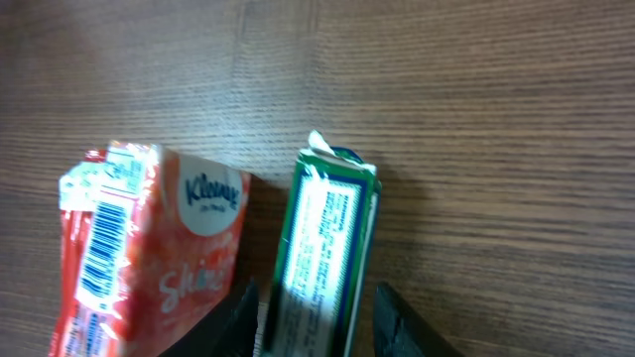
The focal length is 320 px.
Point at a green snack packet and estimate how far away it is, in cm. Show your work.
Pixel: (333, 199)
Endpoints: (280, 241), (367, 258)
Span in pixels = sqrt((367 - 280)^2 + (258 - 241)^2) = 89 px
True span ≈ 2.6 cm
Distance = focal length * true span / span in pixels = 320 * 2.6 / 89 = 9.3 cm
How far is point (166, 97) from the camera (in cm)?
16.0
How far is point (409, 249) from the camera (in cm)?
11.5
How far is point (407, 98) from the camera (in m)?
0.122
